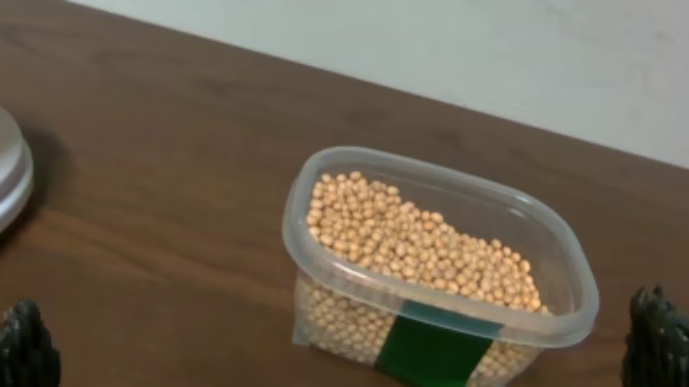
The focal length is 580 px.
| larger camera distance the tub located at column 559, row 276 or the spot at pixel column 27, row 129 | spot at pixel column 27, row 129 |
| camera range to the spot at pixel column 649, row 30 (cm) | 56 |
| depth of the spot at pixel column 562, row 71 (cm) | 59 |
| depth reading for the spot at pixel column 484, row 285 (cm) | 31 |
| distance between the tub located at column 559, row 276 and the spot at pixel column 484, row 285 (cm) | 4 |
